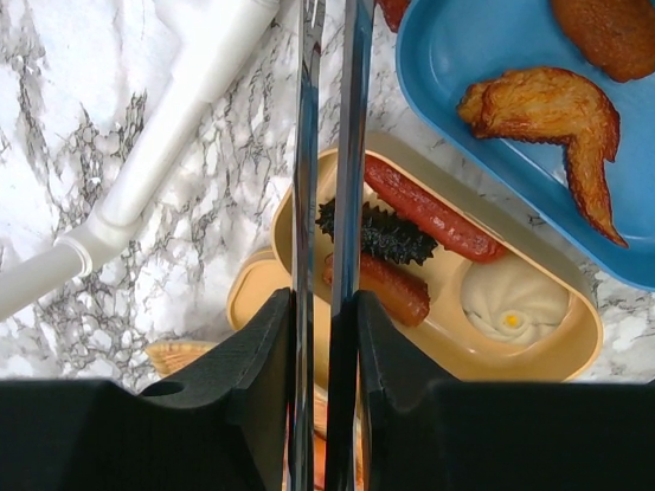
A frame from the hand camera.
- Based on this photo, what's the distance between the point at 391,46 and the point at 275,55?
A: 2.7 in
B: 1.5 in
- A
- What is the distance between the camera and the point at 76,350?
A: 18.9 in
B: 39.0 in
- A
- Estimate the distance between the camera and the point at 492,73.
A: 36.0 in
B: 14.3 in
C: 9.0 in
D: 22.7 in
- C
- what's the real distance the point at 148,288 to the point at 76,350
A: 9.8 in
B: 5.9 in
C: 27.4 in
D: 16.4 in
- B
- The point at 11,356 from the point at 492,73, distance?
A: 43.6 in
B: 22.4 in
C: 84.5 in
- B
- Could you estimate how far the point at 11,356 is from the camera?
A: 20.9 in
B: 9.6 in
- A
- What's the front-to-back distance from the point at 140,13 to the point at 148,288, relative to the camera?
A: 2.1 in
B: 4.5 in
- B
